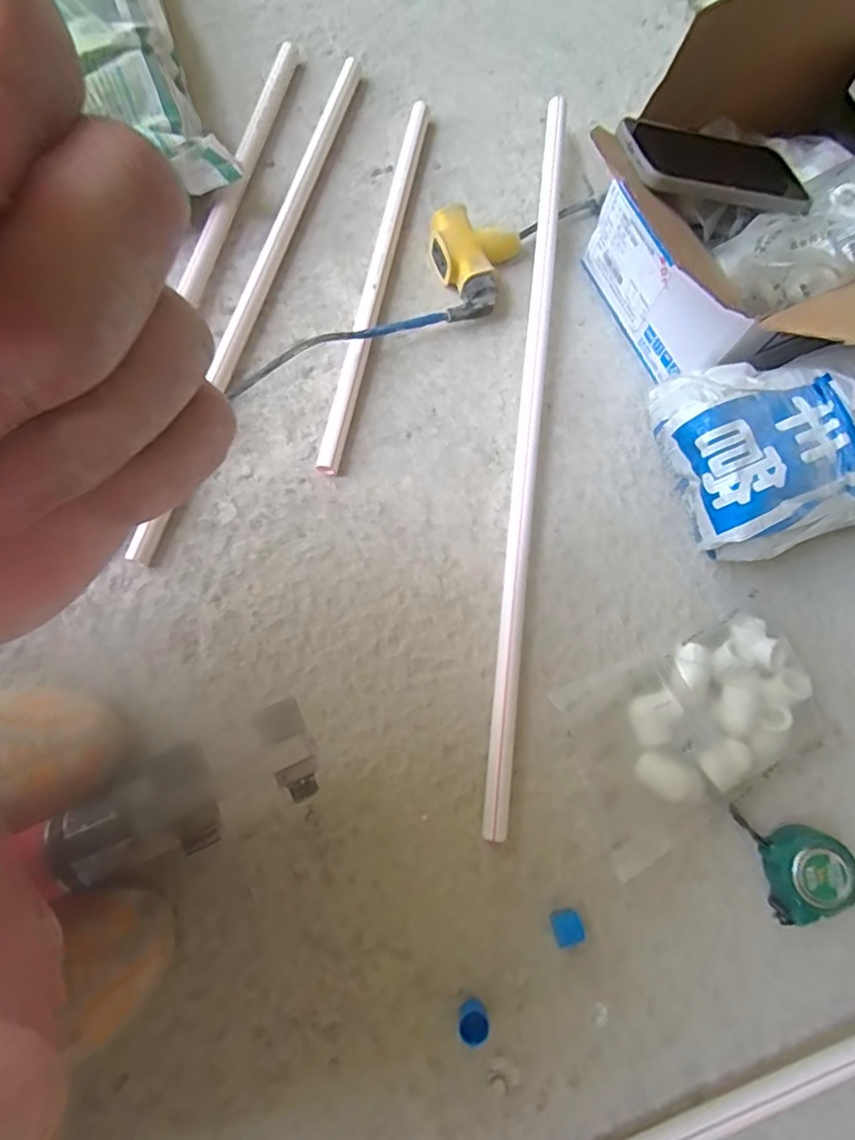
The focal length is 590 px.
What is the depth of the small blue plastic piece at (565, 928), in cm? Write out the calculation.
Edge pixels: (562, 908), (574, 947)
Physical span ≈ 3.2 cm
Span in the image = √((574 - 562)² + (947 - 908)²) = 41 px
Distance = focal length · physical span / span in the image = 590 · 3.2 / 41 = 46.0 cm
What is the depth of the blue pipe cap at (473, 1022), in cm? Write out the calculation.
Edge pixels: (473, 997), (473, 1048)
Physical span ≈ 3.9 cm
Span in the image = 1048 - 997 = 51 px
Distance = focal length · physical span / span in the image = 590 · 3.9 / 51 = 45.1 cm
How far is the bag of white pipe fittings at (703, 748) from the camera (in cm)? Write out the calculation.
Edge pixels: (590, 787), (813, 691)
Physical span ≈ 20.5 cm
Span in the image = √((813 - 590)² + (787 - 691)²) = 243 px
Distance = focal length · physical span / span in the image = 590 · 20.5 / 243 = 49.8 cm
